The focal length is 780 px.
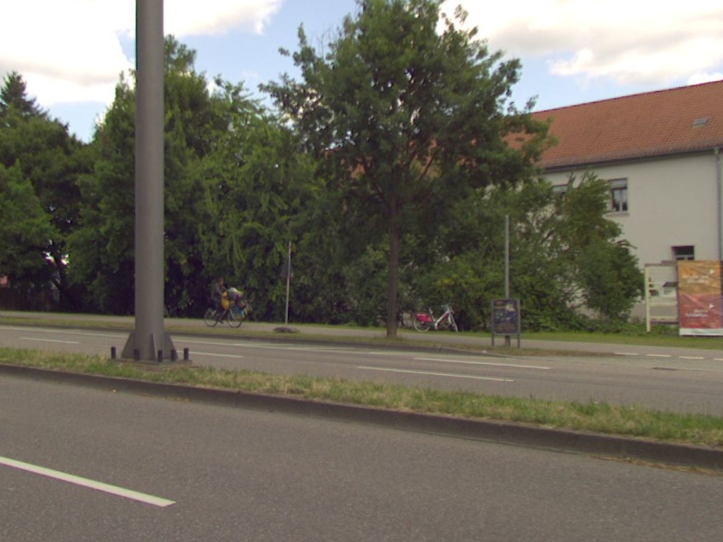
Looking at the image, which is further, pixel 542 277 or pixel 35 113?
pixel 35 113

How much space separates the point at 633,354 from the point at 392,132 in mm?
7522

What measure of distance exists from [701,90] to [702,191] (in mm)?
8581

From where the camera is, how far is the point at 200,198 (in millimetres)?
26014

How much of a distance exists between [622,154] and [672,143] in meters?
2.27

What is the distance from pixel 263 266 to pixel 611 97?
26344 millimetres

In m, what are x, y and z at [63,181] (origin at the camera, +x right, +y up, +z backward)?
(-16.50, 4.84, -41.56)

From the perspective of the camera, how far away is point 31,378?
1055 cm

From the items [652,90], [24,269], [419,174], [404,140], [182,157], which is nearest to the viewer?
[404,140]

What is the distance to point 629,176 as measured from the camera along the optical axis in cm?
4196

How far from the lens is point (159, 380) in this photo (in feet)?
30.8

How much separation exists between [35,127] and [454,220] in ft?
107

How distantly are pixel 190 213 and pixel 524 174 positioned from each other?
12.5 m

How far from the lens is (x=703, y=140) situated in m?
40.2

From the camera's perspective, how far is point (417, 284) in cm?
3028

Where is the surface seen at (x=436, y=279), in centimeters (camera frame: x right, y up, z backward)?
(268, -31, -3016)

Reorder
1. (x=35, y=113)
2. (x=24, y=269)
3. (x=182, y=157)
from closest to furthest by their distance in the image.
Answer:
(x=182, y=157)
(x=24, y=269)
(x=35, y=113)

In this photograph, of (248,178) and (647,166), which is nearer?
(248,178)

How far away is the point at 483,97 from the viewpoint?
19624 millimetres

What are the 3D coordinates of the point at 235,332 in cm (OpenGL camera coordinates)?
(-381, -184, -2340)

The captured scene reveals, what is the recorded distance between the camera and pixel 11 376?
10.9 meters

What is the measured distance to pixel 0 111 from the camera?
55.1 meters

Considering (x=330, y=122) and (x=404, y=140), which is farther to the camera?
(x=330, y=122)
